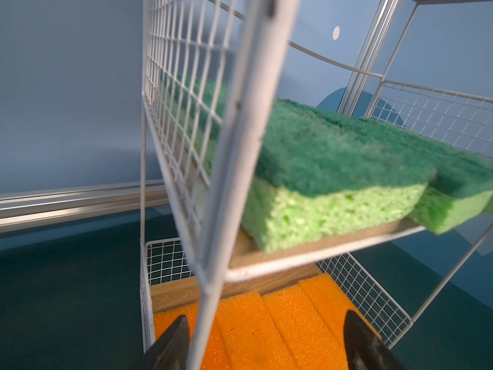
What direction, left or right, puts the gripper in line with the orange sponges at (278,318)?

right

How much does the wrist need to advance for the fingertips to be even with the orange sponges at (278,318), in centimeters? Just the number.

11.6

